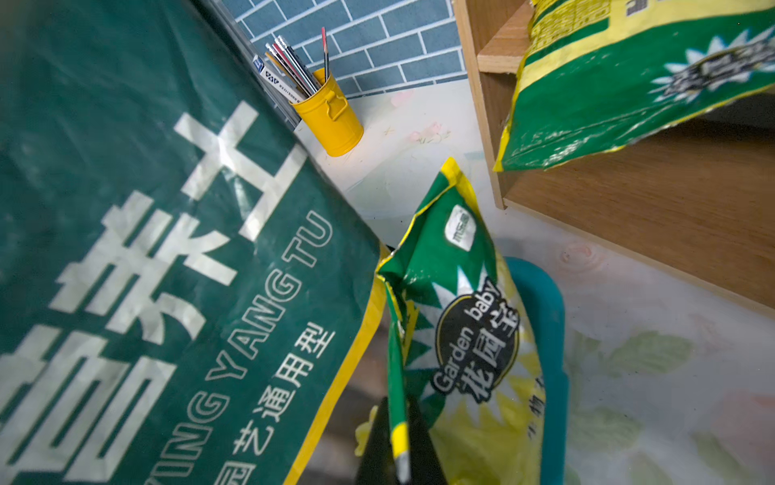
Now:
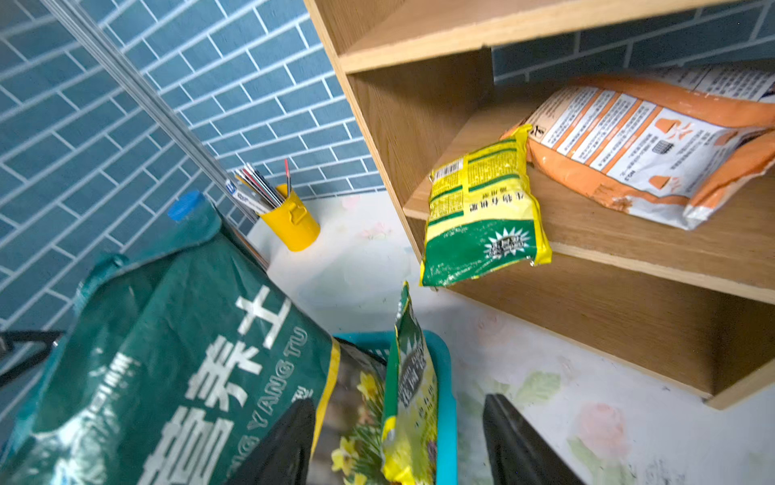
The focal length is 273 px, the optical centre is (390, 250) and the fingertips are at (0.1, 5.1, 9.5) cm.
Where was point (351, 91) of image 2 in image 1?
out of view
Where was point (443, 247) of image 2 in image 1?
[551, 97]
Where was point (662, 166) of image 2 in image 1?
out of view
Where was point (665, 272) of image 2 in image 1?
out of view
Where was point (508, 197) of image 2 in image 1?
out of view
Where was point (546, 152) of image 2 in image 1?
out of view
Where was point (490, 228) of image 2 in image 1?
[674, 43]
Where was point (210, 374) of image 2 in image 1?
[117, 269]
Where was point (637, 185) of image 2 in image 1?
out of view
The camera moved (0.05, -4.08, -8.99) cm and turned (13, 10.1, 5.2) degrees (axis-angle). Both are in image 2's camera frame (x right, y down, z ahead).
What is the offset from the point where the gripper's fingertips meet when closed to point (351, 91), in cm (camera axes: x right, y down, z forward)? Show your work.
In image 1: out of view, so can't triangulate
Depth by eye ≈ 23.2 cm
Right of the camera ≈ -3.3 cm
Down from the camera ≈ -12.6 cm
Offset = (right, down, depth) − fingertips = (-3.3, -12.6, 23.2) − (0.1, 5.1, 9.5) = (-3.4, -17.7, 13.7) cm
Between the fingers? no
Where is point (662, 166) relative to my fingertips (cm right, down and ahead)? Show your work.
In image 1: out of view, so can't triangulate
Depth by eye ≈ 20.3 cm
Right of the camera ≈ 20.3 cm
Down from the camera ≈ -5.9 cm
Offset = (right, down, depth) − fingertips = (20.3, -5.9, 20.3) − (0.1, 5.1, 9.5) = (20.2, -11.0, 10.8) cm
Between the fingers? no
